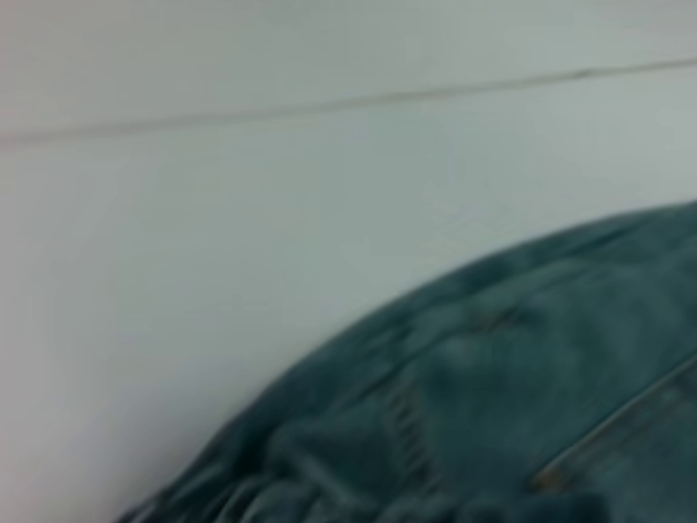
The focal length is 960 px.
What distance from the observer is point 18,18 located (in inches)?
17.20

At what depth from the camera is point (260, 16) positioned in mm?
504

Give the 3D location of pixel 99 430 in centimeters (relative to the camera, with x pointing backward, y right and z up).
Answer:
(-28.4, -7.4, -5.0)

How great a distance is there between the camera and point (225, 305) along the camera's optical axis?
337 mm

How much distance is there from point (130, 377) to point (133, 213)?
0.081 metres

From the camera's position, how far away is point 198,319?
329 millimetres

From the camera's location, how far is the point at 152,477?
0.908ft

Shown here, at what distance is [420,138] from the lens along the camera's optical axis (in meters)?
0.459

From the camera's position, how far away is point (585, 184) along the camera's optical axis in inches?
18.56

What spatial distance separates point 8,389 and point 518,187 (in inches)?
10.07

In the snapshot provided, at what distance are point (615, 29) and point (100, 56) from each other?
0.351m

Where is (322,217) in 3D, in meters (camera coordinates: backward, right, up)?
(-0.390, -0.011, 0.018)

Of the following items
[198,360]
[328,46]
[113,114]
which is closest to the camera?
[198,360]

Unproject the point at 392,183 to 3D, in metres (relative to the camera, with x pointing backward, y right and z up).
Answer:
(-0.423, 0.019, 0.034)

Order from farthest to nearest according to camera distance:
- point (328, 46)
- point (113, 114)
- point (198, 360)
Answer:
1. point (328, 46)
2. point (113, 114)
3. point (198, 360)

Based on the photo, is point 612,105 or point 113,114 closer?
point 113,114

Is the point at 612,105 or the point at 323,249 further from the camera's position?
the point at 612,105

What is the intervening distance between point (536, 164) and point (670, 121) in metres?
0.125

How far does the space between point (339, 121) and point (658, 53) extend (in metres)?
0.272

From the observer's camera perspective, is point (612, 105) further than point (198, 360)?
Yes

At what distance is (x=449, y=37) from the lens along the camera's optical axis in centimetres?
55.2

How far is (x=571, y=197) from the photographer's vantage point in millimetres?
458

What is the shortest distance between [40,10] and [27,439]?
0.807 ft
